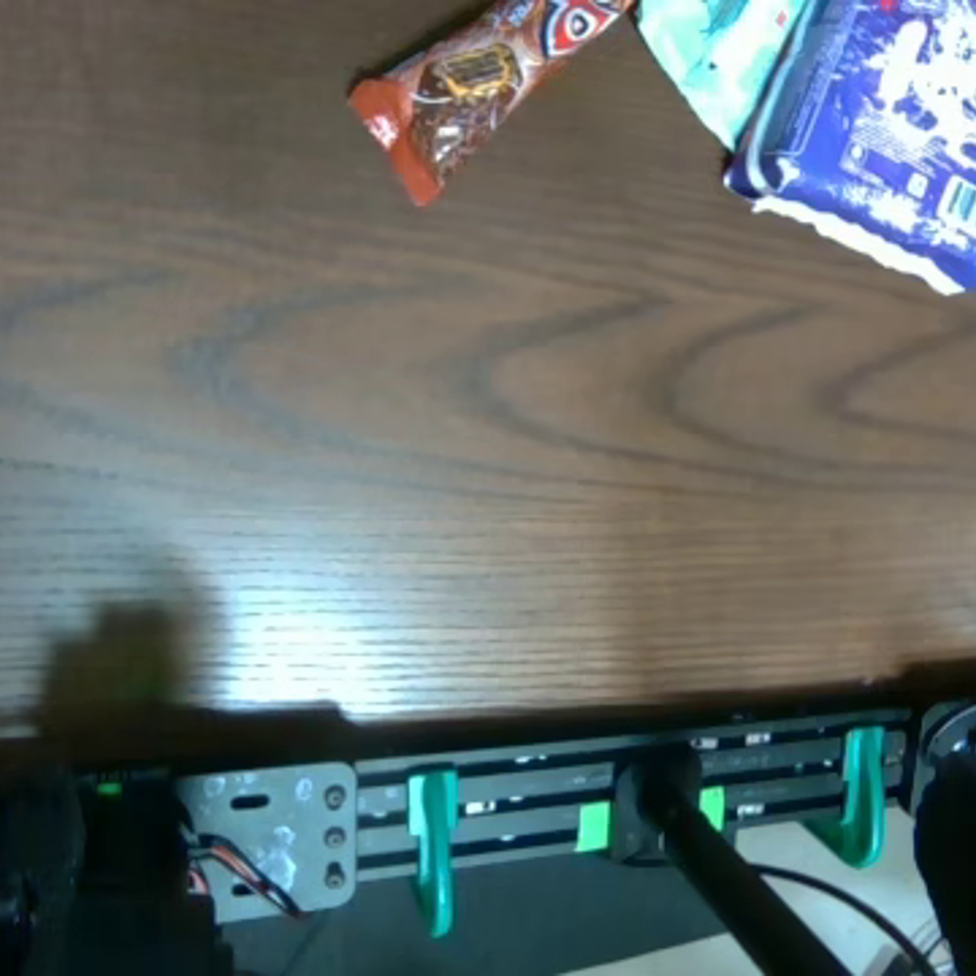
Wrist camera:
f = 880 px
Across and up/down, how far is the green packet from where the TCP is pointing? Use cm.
Shift it 9.4 centimetres right and 7.1 centimetres up.

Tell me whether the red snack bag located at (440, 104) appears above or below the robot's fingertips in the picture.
The red snack bag located at (440, 104) appears above the robot's fingertips in the picture.

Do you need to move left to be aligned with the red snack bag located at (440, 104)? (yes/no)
Yes

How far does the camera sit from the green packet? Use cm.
Its depth is about 36.9 centimetres.

